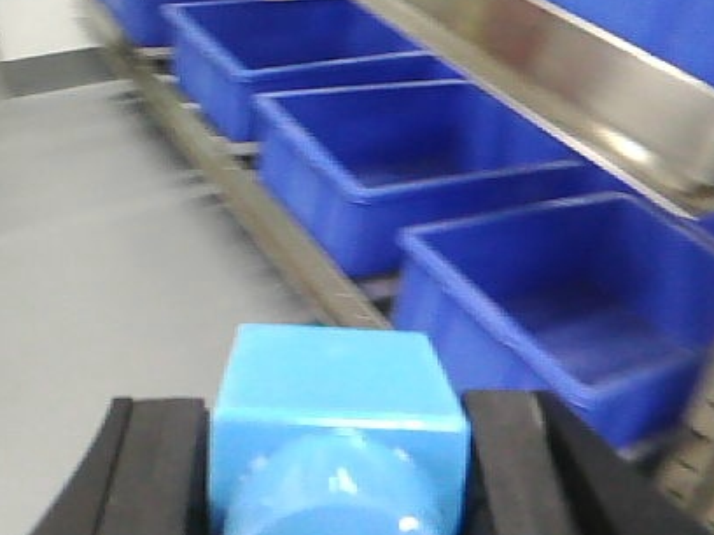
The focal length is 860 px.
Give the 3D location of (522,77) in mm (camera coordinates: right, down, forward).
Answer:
(162, -187, 855)

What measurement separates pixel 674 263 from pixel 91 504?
4.481 ft

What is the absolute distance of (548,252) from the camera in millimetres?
1405

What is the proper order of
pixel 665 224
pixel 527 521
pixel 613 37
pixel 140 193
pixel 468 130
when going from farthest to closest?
1. pixel 140 193
2. pixel 468 130
3. pixel 665 224
4. pixel 613 37
5. pixel 527 521

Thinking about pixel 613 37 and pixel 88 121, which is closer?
pixel 613 37

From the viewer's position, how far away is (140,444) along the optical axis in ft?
0.333

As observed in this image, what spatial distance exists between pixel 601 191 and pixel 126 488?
4.870ft

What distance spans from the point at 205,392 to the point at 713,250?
35.45 inches

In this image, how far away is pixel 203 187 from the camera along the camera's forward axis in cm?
211.8

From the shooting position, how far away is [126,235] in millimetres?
1974

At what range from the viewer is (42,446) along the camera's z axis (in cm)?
150.8

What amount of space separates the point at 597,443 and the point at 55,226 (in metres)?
2.023

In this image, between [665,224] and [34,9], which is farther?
[34,9]

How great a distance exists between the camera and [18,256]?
6.229 feet

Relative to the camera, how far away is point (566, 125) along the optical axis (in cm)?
79.5

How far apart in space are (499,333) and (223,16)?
1.080m

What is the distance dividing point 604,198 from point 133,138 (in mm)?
1360

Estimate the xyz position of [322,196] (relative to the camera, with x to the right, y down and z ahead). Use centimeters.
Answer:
(-5.4, -11.1, 135.7)

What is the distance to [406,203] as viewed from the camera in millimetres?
1322

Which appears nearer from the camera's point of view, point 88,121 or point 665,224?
point 665,224

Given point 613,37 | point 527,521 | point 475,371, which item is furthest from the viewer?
point 475,371

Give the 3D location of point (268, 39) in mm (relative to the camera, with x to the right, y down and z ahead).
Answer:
(-197, -507, 1903)

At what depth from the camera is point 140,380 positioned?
64.37 inches
